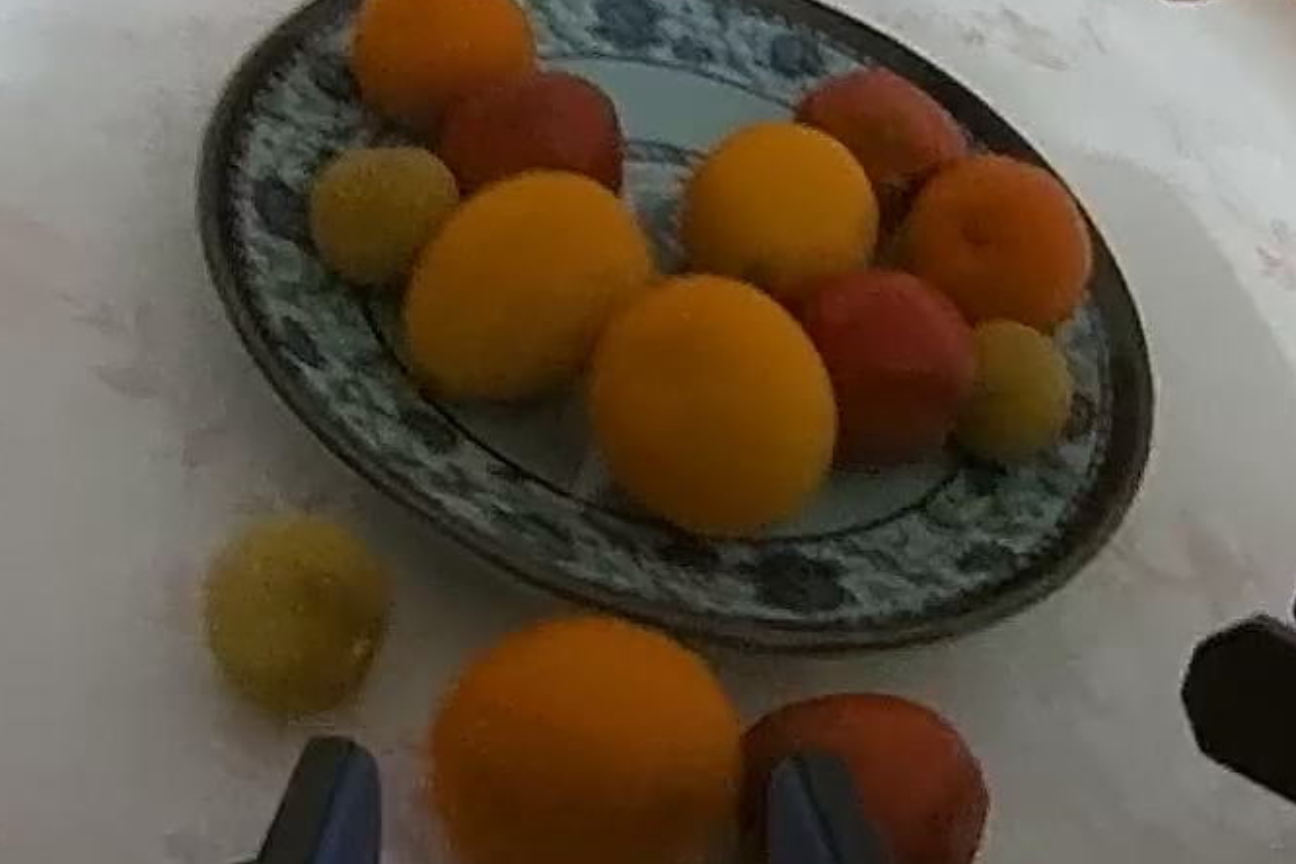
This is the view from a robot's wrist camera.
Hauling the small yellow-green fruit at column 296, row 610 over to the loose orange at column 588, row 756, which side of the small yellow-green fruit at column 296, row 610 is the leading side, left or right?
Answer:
Right
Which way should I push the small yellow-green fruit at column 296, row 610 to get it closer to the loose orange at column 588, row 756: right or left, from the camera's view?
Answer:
Right
